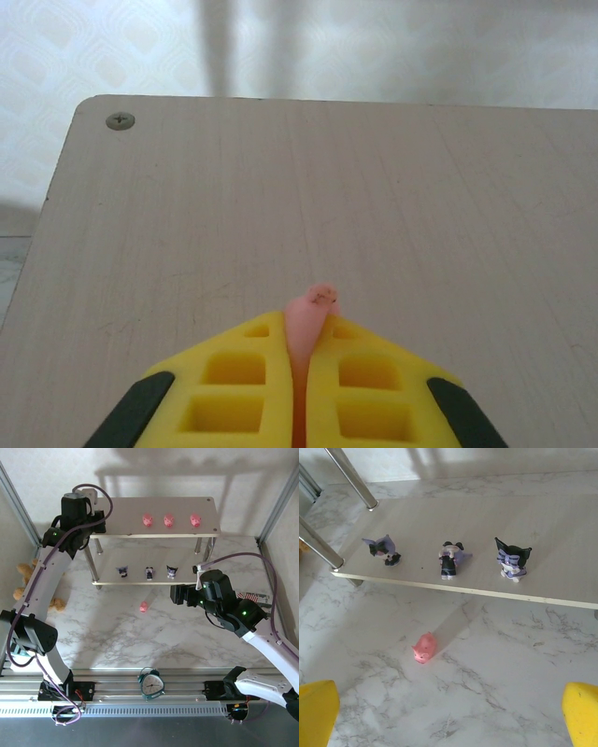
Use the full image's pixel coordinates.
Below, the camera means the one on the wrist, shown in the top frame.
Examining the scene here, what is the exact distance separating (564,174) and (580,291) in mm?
69

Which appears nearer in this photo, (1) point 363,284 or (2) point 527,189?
(1) point 363,284

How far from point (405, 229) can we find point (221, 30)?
9.40 inches

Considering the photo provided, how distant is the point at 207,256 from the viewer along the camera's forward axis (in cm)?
12.9

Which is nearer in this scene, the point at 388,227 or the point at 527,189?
the point at 388,227

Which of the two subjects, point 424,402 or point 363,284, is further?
point 363,284

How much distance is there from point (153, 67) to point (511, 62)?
0.332 m

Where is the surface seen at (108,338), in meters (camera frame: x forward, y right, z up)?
(0.108, -0.056, -0.035)

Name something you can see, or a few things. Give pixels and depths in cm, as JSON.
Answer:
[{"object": "pink toy", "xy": [315, 313], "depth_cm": 8.1}]

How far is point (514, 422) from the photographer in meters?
0.110

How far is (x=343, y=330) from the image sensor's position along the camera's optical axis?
0.269ft

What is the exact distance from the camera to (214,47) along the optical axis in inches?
11.94

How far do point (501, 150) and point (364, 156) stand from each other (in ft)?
0.248

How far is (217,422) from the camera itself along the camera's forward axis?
2.37 inches

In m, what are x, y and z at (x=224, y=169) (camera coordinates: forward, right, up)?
(0.153, -0.031, 0.022)

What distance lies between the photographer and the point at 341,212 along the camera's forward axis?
0.488 feet

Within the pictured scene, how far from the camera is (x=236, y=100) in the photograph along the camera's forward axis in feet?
0.596

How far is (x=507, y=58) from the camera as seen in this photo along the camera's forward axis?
0.344 m
